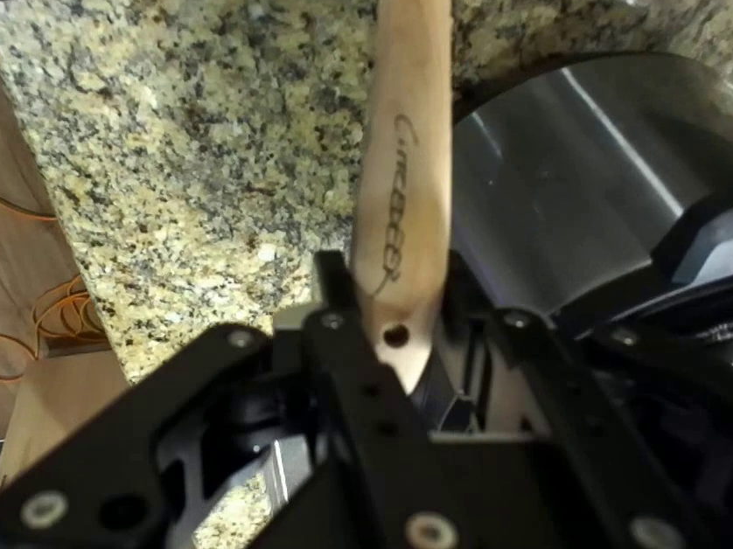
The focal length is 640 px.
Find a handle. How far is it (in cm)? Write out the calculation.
Pixel: (402, 211)
Endpoints: (365, 149), (450, 157)
Span in pixels = sqrt((450 - 365)**2 + (157 - 149)**2) = 85 px
Real span ~ 2.0 cm
Distance = focal length * real span / span in pixels = 640 * 2.0 / 85 = 15.1 cm
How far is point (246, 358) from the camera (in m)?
0.11
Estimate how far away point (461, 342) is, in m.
0.14
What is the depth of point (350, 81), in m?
0.37
